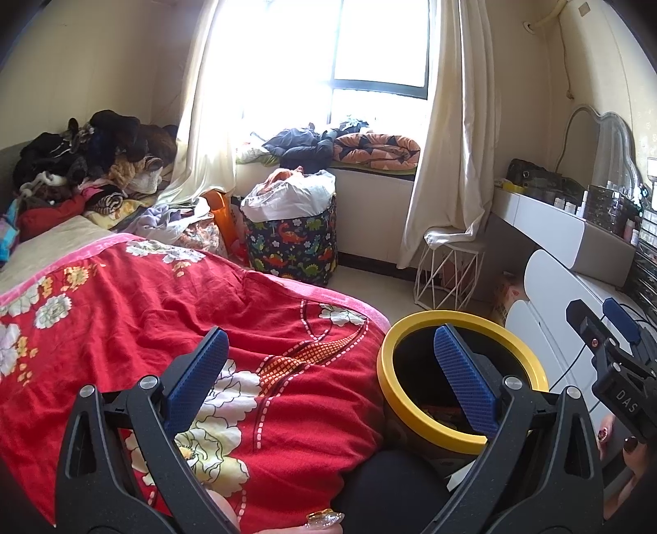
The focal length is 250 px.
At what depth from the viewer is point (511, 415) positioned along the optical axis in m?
0.05

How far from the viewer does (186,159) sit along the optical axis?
145.5 cm

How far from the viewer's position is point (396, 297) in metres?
1.43

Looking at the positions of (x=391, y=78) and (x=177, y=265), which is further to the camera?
(x=391, y=78)

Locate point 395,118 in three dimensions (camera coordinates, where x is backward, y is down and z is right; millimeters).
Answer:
(-1873, -1225, 575)

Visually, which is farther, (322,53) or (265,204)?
(322,53)

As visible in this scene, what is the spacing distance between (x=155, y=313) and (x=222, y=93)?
5.905 feet

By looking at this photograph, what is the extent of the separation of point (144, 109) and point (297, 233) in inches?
87.60

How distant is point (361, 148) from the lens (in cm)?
144.3

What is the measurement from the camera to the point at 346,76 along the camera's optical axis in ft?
6.03

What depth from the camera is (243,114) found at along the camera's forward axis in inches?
80.52

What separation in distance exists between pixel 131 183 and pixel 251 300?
1557mm

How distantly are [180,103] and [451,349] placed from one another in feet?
7.76

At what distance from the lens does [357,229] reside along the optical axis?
1602 millimetres

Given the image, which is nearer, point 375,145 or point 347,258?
point 375,145

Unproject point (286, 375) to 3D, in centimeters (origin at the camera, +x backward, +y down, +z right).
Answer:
(-27.5, 13.5, -4.9)

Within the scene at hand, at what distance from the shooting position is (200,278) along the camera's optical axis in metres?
0.43

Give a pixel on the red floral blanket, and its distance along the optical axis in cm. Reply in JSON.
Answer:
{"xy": [144, 312], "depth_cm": 30.8}
